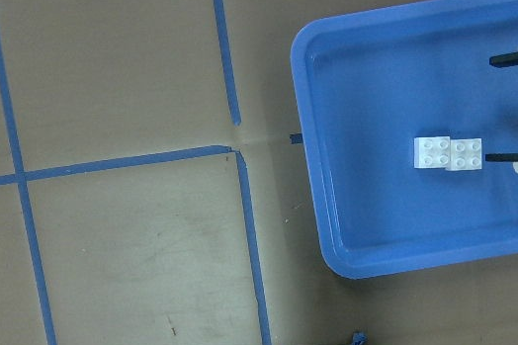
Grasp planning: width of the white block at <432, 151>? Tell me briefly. Approximately 0.035 meters.
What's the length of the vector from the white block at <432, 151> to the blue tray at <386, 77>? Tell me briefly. 0.093 meters or so.
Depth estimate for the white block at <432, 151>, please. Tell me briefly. About 0.477 meters from the camera.
